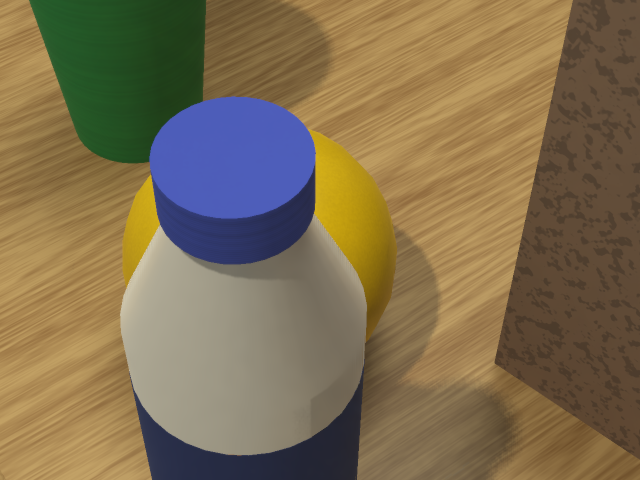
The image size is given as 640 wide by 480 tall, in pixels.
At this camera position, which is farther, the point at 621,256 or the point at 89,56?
the point at 89,56

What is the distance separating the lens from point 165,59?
39.2 cm

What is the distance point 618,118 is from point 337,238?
0.084 metres

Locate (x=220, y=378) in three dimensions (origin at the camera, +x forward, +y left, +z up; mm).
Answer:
(235, 19, -27)

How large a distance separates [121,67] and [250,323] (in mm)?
181

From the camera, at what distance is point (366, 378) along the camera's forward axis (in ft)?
1.226

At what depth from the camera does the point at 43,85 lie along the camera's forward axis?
0.454 meters

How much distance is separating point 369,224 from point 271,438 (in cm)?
10.0

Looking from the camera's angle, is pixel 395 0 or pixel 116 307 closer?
pixel 116 307

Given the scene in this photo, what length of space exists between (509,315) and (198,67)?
13.9cm

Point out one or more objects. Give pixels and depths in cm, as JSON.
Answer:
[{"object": "bottle", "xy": [243, 306], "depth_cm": 22.7}]

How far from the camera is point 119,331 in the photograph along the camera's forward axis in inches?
15.12

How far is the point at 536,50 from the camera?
46.8 cm

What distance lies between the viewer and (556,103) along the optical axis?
288mm

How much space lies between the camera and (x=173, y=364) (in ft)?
0.779

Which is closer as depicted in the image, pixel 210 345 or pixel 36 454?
pixel 210 345

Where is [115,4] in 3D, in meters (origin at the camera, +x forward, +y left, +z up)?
(0.364, 0.062, 0.071)

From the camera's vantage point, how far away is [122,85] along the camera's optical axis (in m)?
0.395
